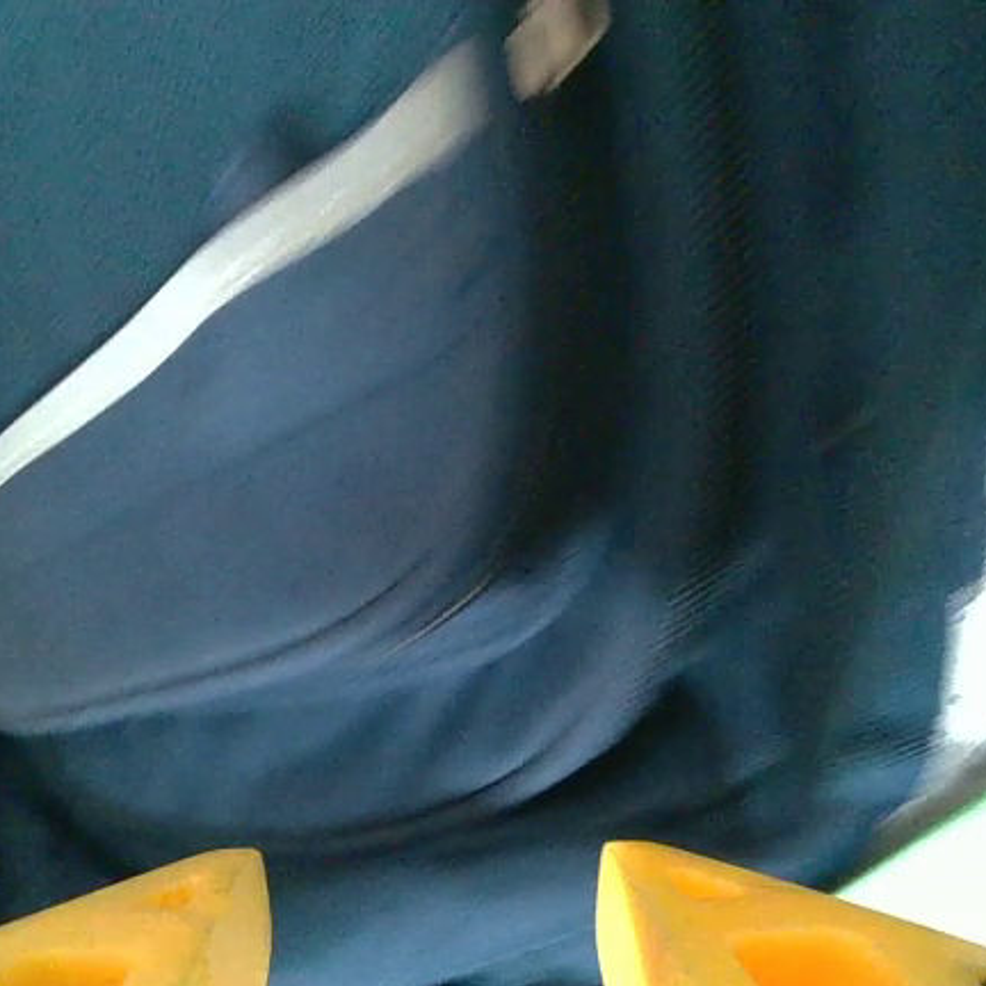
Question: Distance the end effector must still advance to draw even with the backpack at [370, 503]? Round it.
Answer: 8 cm

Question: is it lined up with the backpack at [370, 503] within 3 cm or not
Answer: yes

